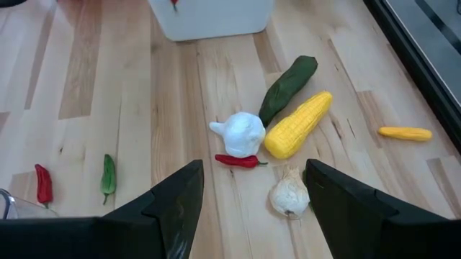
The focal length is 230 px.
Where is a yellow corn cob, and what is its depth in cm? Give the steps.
Location: (285, 137)
Edge pixels: (291, 113), (309, 133)
Size in pixels = sqrt((309 - 291)**2 + (133 - 113)**2) = 27 px
Physical size ~ 3.2 cm
Depth = focal length * physical size / size in pixels = 230 * 3.2 / 27 = 27.3 cm
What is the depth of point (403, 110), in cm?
33.6
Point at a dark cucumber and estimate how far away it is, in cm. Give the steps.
Location: (293, 79)
Edge pixels: (277, 80), (293, 96)
Size in pixels = sqrt((293 - 277)**2 + (96 - 80)**2) = 23 px
Physical size ~ 3.1 cm
Depth = focal length * physical size / size in pixels = 230 * 3.1 / 23 = 31.0 cm
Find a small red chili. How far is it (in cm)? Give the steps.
Location: (248, 162)
Edge pixels: (217, 161), (260, 162)
Size in pixels = sqrt((260 - 217)**2 + (162 - 161)**2) = 43 px
Physical size ~ 5.3 cm
Depth = focal length * physical size / size in pixels = 230 * 5.3 / 43 = 28.3 cm
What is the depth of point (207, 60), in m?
0.380
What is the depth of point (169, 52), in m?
0.389
